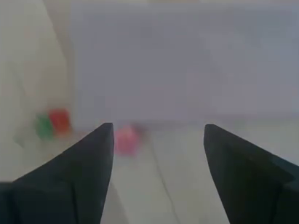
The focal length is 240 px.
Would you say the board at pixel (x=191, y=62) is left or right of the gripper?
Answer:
right
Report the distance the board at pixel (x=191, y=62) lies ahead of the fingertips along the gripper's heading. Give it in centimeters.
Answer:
11.7 cm
